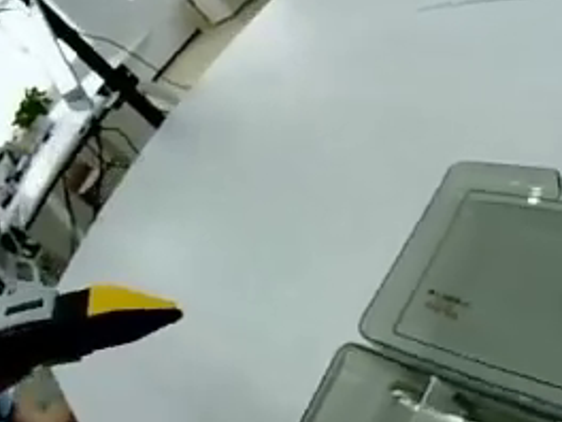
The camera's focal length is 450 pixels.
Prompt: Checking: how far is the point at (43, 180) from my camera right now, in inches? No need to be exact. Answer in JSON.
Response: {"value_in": 29}

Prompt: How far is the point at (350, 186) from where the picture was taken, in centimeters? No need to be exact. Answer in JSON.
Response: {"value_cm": 34}

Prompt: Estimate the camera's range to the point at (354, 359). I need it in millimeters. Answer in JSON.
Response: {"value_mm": 196}

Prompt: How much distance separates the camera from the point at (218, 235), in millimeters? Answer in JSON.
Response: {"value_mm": 419}

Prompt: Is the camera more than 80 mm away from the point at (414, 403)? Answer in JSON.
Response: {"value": true}

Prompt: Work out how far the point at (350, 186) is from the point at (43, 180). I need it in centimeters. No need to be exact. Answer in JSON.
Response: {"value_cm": 63}

